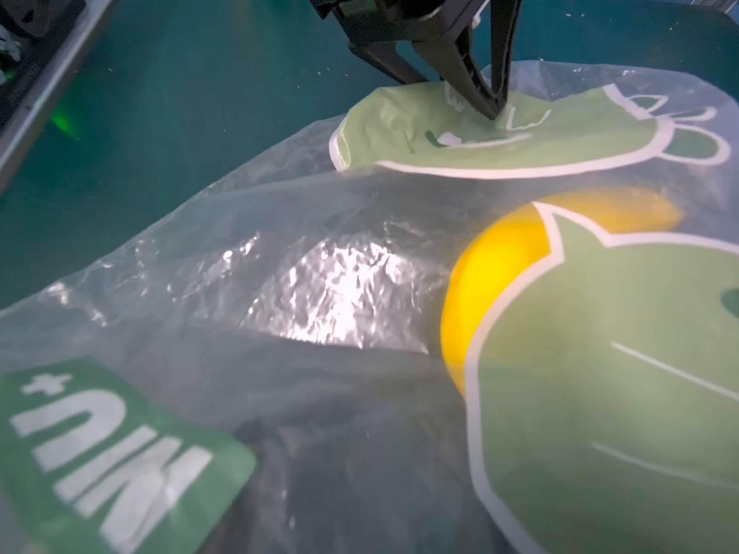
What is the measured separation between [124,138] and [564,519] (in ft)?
0.895

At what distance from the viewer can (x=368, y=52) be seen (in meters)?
0.190

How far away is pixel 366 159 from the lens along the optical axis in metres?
0.184

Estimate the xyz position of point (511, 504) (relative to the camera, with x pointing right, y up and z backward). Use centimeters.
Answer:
(3.8, -5.7, -8.7)

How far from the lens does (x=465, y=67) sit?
15.5 cm

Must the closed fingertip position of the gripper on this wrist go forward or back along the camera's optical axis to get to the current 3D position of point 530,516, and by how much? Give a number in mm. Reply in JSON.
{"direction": "back", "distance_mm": 27}

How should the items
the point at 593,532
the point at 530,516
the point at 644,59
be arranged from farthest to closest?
the point at 644,59
the point at 593,532
the point at 530,516

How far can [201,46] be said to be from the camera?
247mm

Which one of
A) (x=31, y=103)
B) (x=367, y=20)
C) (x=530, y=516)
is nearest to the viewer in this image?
(x=530, y=516)

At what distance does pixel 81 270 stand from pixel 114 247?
0.74 inches

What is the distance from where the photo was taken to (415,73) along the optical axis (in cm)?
20.3

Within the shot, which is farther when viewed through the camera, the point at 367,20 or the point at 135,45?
the point at 135,45

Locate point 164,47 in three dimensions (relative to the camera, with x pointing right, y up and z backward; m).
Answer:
(-0.166, 0.172, -0.240)

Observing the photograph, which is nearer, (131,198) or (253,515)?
(253,515)

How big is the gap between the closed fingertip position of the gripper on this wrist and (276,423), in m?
0.075

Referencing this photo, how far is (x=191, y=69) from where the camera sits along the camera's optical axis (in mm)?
235

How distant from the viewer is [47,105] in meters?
0.198

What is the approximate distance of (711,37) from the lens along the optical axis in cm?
42.5

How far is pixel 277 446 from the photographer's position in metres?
0.149

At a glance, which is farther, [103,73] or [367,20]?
[103,73]

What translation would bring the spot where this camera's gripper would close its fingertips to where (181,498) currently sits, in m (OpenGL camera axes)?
(-0.077, -0.038, -0.033)

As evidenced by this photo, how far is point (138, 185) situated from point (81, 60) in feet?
0.408

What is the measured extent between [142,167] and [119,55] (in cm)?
11.4

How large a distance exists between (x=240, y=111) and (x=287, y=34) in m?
0.106

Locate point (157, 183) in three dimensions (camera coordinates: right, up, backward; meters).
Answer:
(-0.132, 0.055, -0.189)

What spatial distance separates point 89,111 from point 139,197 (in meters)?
0.083

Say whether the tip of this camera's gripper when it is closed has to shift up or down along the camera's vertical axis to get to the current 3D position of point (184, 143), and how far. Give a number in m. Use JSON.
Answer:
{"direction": "up", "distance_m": 0.131}
